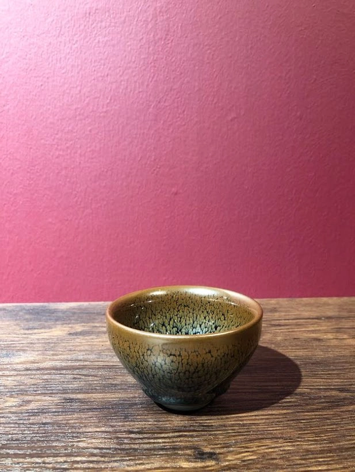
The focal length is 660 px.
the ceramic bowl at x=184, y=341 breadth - 84mm.
